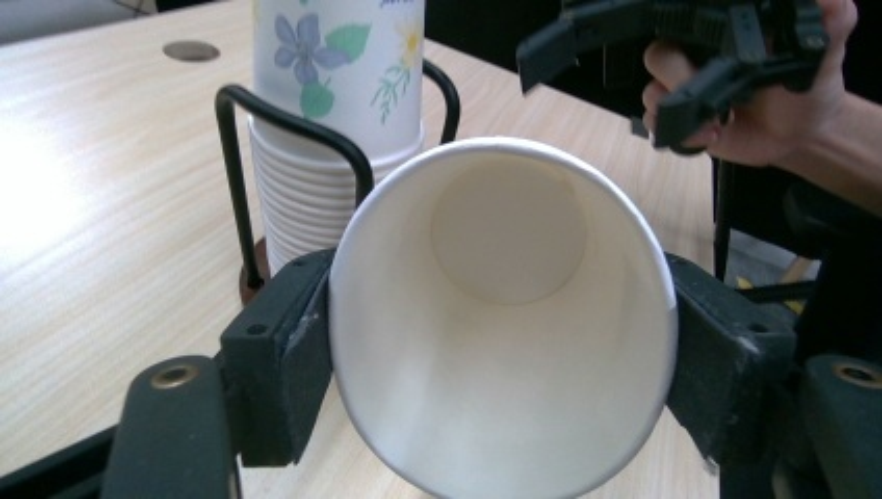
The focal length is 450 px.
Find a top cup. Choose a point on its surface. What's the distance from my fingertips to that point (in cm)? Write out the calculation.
Where the fingertips would meet: pixel (479, 279), depth ≈ 11.4 cm
Top cup: pixel (338, 46), depth ≈ 14.4 cm
Forward = object depth - fingertip depth = 14.4 - 11.4 = 3.0 cm
Right of the fingertips ≈ -4.3 cm
Down from the fingertips ≈ -7.2 cm
Distance = sqrt(forward^2 + right^2 + down^2) = sqrt(3.0^2 + (-4.3)^2 + (-7.2)^2) = 8.9 cm
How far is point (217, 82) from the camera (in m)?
0.406
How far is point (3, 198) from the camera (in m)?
0.263
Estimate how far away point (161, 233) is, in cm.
26.9
